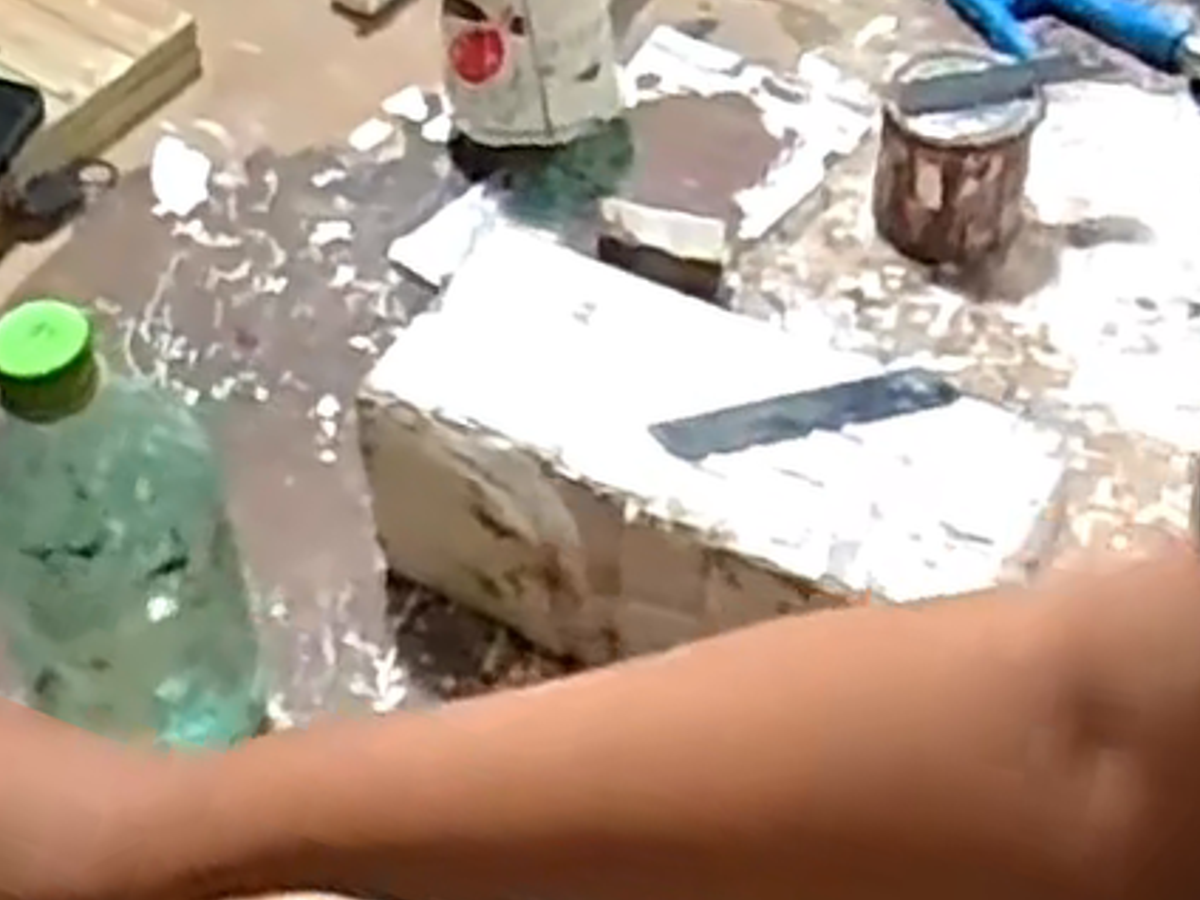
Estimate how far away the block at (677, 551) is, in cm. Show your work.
Edge pixels: (390, 346), (1013, 575)
Real size ≈ 23.4 cm
Size in the image = √((1013 - 390)² + (575 - 346)²) = 664 px
Focal length ≈ 1780 px
Depth = focal length · real size / size in the image = 1780 · 23.4 / 664 = 62.7 cm
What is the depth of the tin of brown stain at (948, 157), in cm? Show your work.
Edge pixels: (958, 48), (958, 273)
Real size ≈ 10.0 cm
Size in the image = 273 - 48 = 225 px
Depth = focal length · real size / size in the image = 1780 · 10.0 / 225 = 79.1 cm
